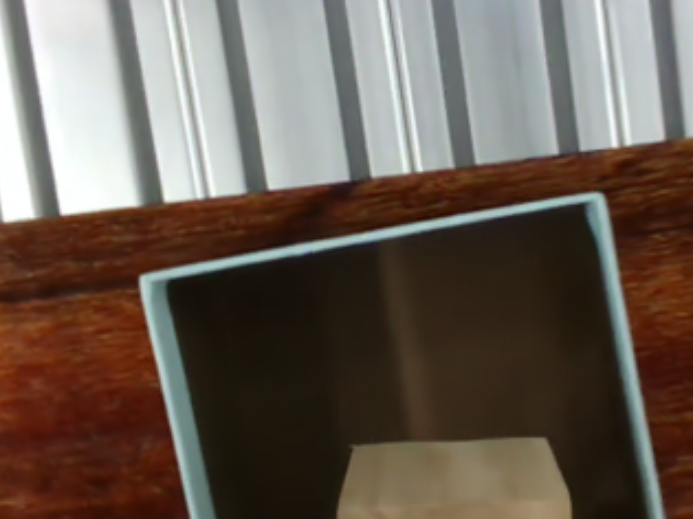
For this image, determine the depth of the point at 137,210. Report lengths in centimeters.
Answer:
The depth is 39.6cm.
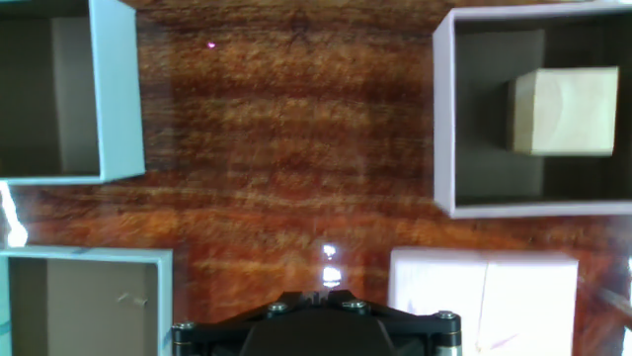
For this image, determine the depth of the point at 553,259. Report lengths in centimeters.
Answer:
The depth is 38.6cm.
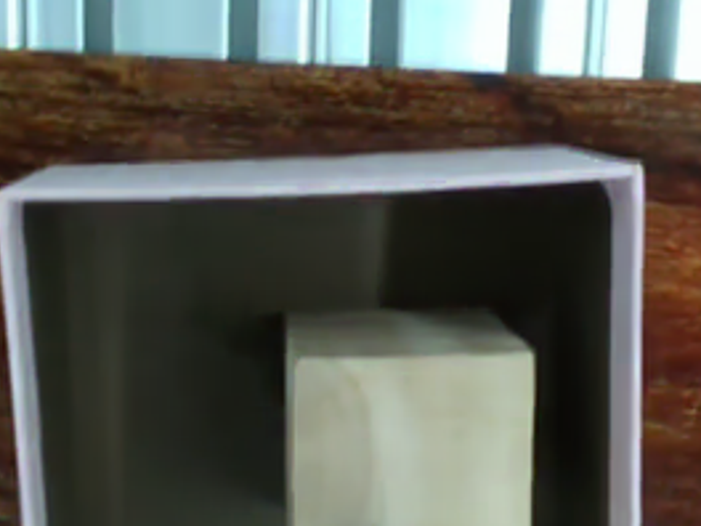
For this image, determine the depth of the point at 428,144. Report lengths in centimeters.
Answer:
The depth is 34.6cm.
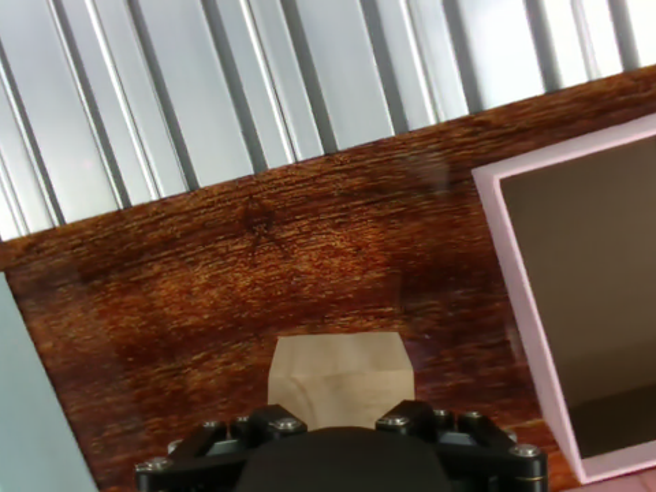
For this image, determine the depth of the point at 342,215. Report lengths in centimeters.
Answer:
The depth is 34.0cm.
